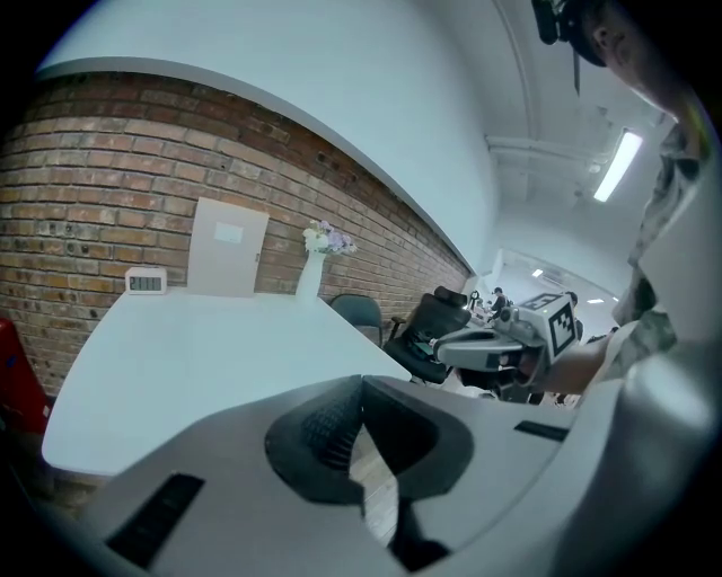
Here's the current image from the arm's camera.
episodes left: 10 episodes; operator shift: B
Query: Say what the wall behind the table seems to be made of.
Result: Brick
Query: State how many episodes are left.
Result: There are 10 episodes left.
Query: How far away from the viewer does the surface at (501, 247) sit (metres)? Round it.
Result: Roughly 2.6 m from the viewpoint.
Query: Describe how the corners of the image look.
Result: Dark, with a fisheye vignette
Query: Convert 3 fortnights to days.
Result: 42 days
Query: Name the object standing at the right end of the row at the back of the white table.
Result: A white vase of flowers
